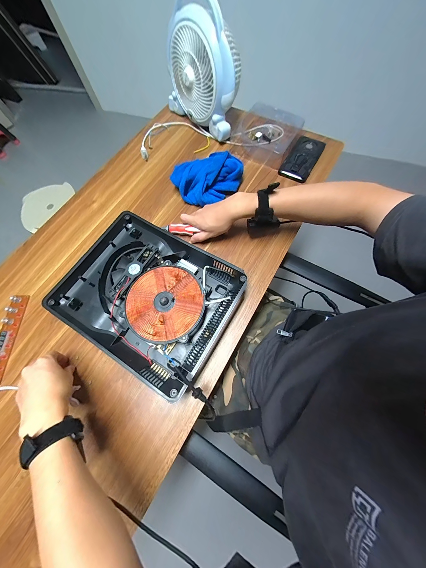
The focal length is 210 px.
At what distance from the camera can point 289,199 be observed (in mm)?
392

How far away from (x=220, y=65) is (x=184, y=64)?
12.5cm

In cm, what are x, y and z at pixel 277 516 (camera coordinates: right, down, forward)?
(12.4, 44.9, 39.7)

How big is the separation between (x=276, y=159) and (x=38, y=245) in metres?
0.700

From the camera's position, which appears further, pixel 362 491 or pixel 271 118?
pixel 271 118

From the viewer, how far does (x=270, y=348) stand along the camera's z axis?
1.714ft

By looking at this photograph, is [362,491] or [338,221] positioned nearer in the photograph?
[362,491]

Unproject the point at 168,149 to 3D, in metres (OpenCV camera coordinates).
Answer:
(-0.144, -0.437, 0.668)

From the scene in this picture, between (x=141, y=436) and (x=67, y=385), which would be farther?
(x=141, y=436)

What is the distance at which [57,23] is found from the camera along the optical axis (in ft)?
5.342

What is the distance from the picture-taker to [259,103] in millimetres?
665

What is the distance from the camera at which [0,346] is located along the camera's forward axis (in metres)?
0.436

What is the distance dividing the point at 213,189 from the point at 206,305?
32.1 cm

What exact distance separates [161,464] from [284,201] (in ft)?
1.725

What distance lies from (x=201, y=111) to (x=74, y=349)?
73.5 cm

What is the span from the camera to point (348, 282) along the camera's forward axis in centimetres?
55.7

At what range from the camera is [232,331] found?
0.437 meters

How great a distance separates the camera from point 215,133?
25.23 inches

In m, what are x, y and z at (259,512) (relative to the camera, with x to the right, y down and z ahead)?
(0.092, 0.450, 0.404)

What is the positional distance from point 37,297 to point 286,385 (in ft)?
1.936

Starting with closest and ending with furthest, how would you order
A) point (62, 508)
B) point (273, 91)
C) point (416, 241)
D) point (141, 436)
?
point (62, 508)
point (416, 241)
point (141, 436)
point (273, 91)

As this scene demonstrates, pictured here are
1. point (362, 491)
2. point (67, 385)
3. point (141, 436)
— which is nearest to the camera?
point (362, 491)

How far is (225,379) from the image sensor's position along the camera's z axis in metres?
0.520
